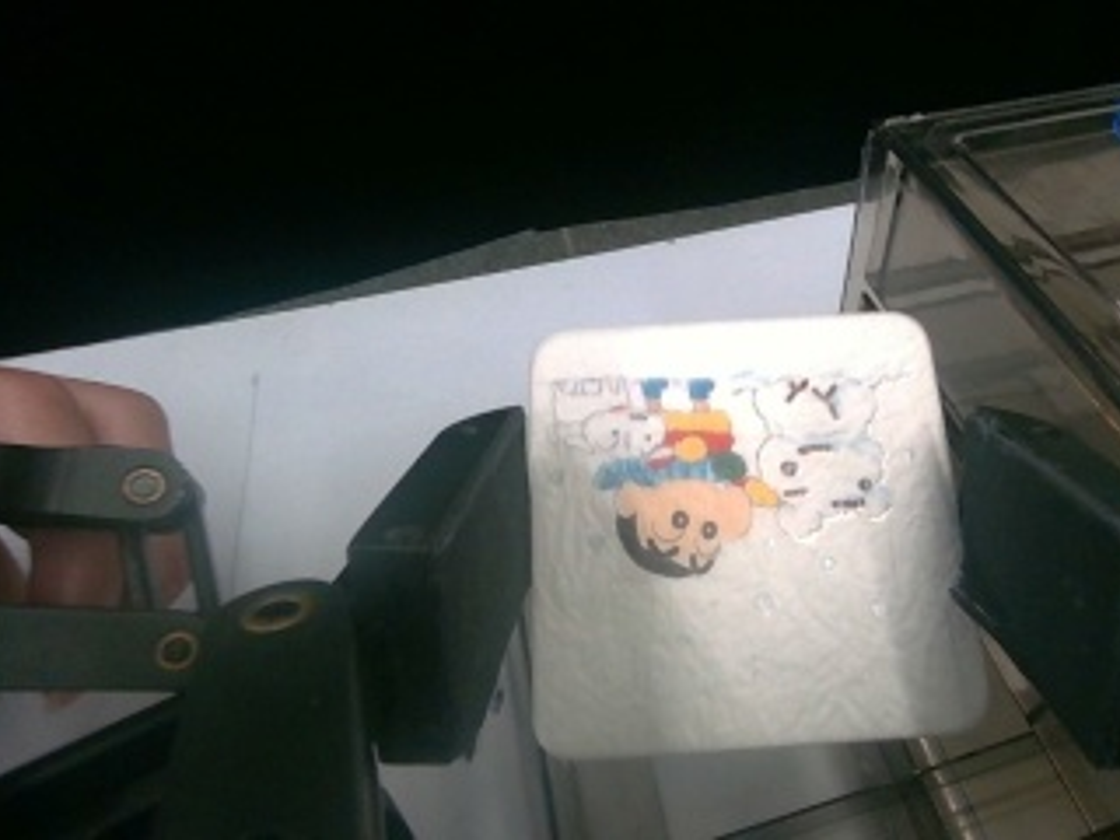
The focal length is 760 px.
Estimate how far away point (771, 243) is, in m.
0.269
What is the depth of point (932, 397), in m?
0.093
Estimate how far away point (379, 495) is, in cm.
20.7
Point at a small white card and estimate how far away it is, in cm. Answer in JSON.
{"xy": [747, 621], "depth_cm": 8.6}
